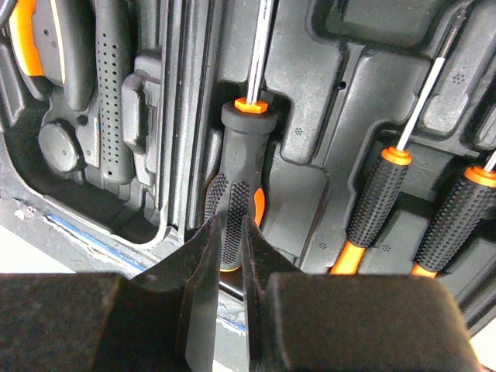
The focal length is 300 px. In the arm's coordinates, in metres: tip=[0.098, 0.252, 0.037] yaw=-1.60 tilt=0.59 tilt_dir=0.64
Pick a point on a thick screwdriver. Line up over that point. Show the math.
Thick screwdriver: at (469, 199)
Where the gripper would land: (233, 223)
Offset right in the picture ≈ 0.093 m
Offset up in the picture ≈ 0.029 m
Picture right, in the arm's axes = (cos(yaw), sin(yaw)) = (cos(-1.60), sin(-1.60)) = (-0.029, -1.000)
Picture up, in the arm's axes = (-sin(yaw), cos(yaw)) = (1.000, -0.029)
Move = offset right × picture right + offset up × picture up = 0.093 × (-0.029, -1.000) + 0.029 × (1.000, -0.029) = (0.026, -0.094) m
New position = tip + move = (0.098, 0.252) + (0.026, -0.094) = (0.124, 0.158) m
Length of the move = √(0.026² + (-0.094)²) = 0.098 m
Lined up before moving (within 0.02 m)? 0.098 ≥ 0.02, so no
